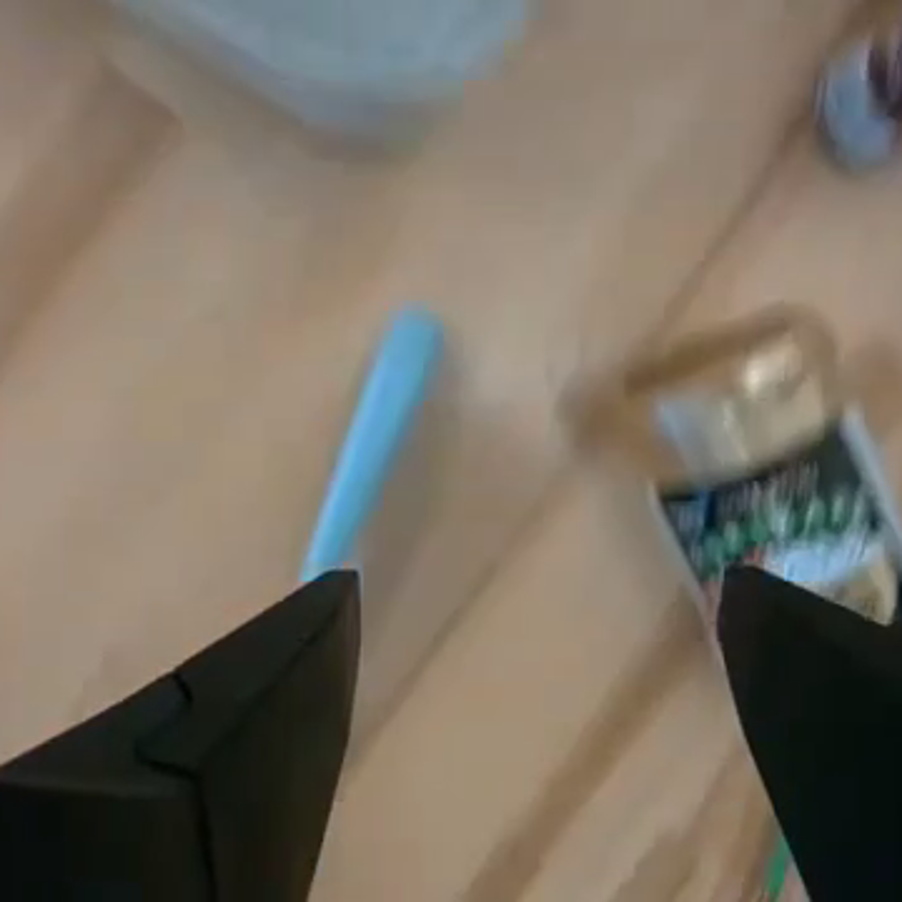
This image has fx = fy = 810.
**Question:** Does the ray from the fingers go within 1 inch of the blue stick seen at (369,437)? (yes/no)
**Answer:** no

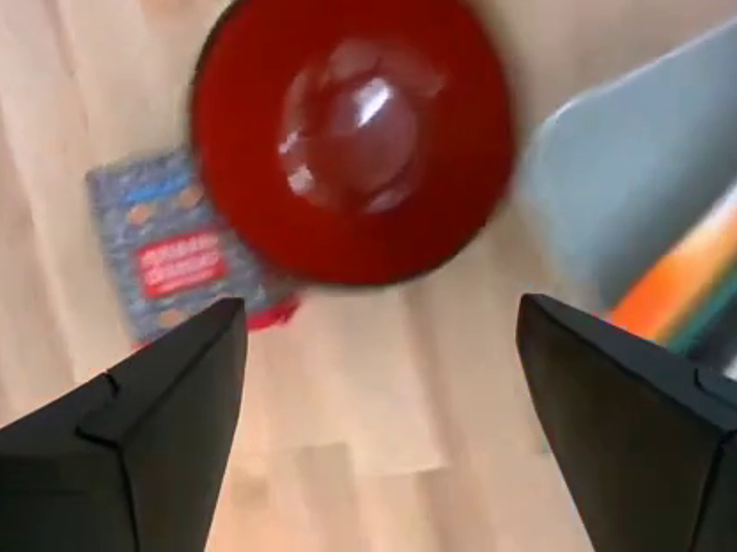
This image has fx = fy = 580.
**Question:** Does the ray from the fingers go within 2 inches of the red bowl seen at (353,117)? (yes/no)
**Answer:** yes

